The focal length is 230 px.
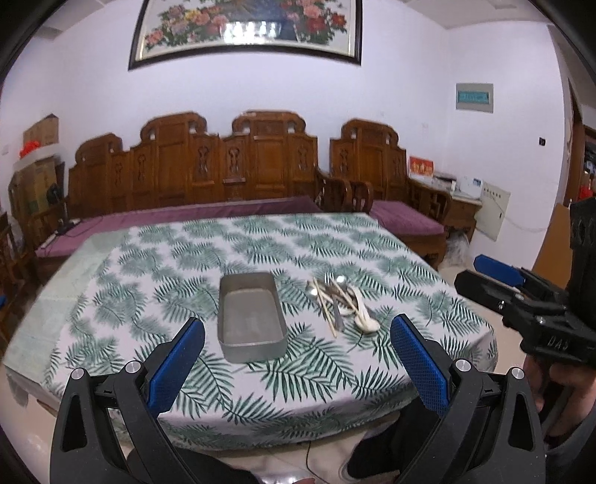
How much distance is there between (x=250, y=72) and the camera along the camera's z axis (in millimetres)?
1228

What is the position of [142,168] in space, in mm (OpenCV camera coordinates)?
(-1118, -610, 1298)

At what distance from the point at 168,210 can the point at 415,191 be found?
1864 mm

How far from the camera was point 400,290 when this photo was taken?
1.871 feet

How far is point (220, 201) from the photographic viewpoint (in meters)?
1.500

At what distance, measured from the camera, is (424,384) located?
7.6cm

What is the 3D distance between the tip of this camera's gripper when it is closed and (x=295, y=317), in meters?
0.360

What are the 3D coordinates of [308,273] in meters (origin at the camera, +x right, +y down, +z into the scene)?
(0.030, 0.055, 0.625)

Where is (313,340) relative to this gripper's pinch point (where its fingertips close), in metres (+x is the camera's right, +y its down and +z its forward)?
(0.032, 0.134, 0.292)

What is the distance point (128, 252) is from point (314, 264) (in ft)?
2.136

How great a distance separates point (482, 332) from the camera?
416 millimetres

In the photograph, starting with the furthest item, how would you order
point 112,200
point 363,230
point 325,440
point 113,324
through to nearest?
point 112,200 → point 363,230 → point 325,440 → point 113,324

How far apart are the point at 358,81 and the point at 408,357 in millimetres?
1960

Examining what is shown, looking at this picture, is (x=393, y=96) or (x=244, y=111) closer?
(x=244, y=111)

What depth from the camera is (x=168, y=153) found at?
1.320 meters

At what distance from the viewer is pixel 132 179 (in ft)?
4.253

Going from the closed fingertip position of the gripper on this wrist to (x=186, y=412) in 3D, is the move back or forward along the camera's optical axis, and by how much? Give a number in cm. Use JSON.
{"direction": "forward", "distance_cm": 13.2}

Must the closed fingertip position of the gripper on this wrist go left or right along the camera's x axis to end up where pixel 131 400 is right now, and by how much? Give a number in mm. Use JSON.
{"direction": "left", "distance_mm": 57}

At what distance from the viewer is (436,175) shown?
1.748 metres

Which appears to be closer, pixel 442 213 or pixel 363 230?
pixel 363 230

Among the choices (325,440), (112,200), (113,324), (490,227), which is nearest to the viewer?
(113,324)

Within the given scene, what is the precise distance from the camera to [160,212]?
1.312m

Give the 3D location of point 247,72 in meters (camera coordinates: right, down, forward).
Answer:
(-0.358, -1.284, 1.223)

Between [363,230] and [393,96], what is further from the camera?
[393,96]

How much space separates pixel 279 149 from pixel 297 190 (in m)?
0.324

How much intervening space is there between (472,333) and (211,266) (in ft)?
2.393

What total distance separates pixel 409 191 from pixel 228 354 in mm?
1864
